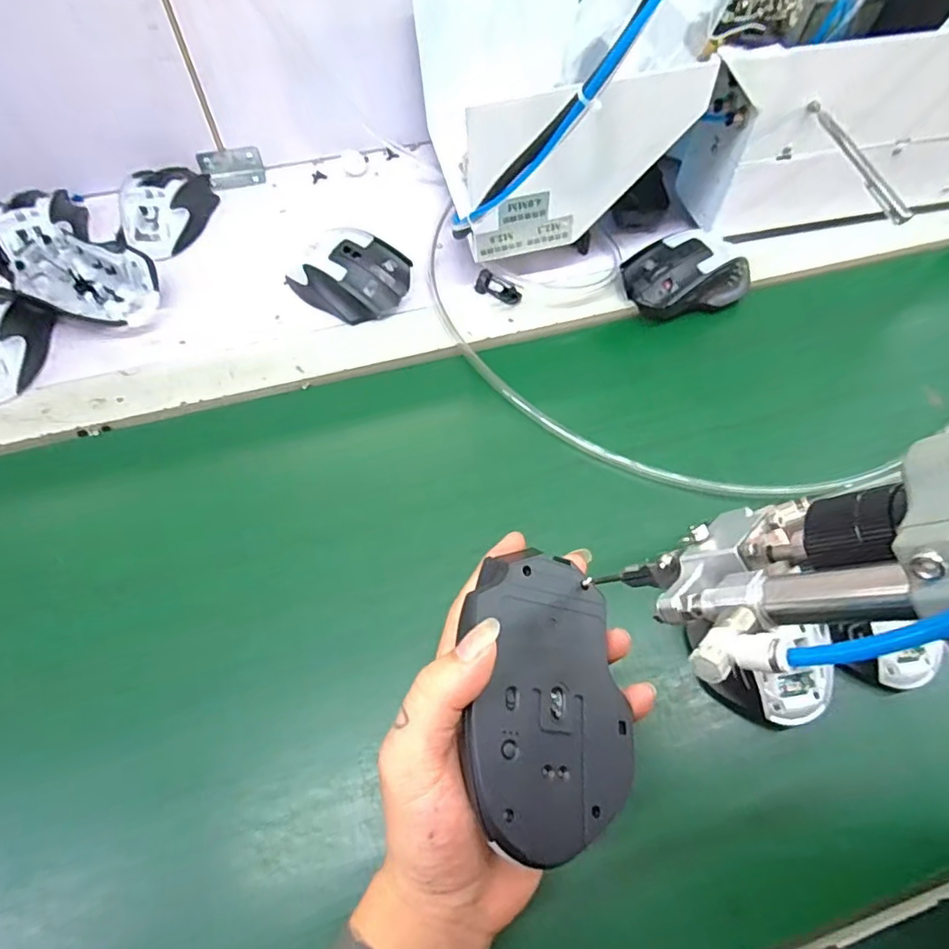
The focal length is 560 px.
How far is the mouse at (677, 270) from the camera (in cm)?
47.0
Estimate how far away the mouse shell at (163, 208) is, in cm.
51.7
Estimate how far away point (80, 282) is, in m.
0.444
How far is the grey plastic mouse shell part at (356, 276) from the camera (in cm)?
46.7
